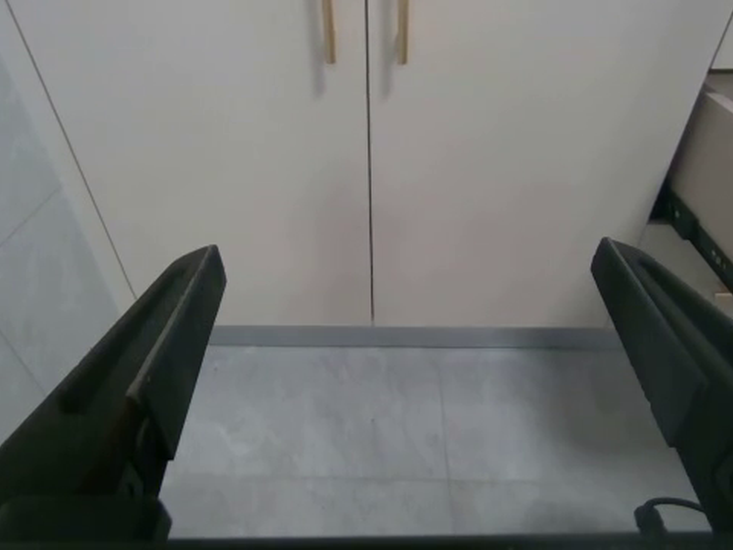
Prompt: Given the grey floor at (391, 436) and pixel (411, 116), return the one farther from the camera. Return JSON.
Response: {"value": "grey floor at (391, 436)"}

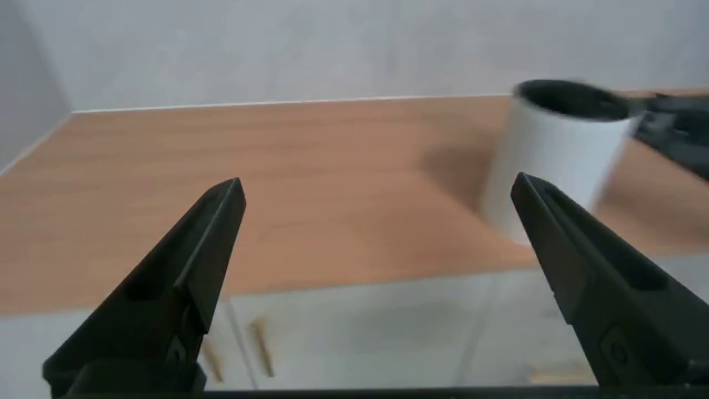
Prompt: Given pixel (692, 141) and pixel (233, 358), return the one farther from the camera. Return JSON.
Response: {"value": "pixel (692, 141)"}

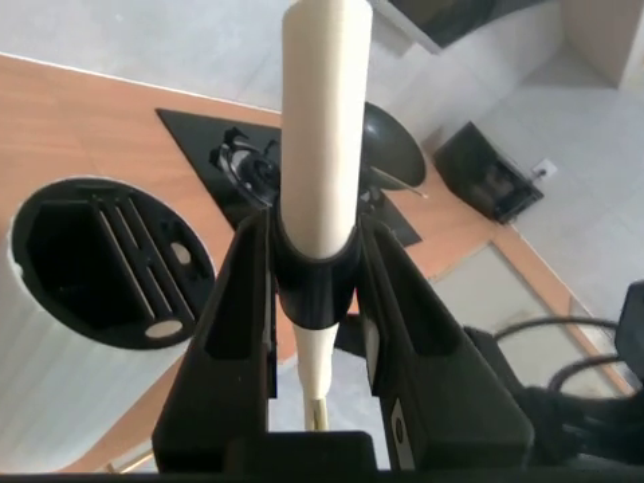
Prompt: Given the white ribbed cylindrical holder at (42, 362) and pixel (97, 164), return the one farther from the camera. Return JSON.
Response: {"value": "pixel (97, 164)"}

